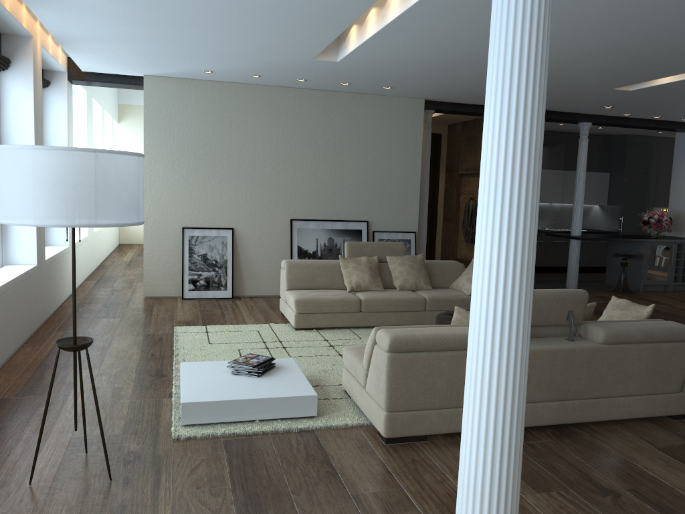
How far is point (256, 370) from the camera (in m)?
4.528
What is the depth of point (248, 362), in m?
4.535
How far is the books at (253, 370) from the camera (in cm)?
453.5
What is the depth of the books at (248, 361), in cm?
453.8
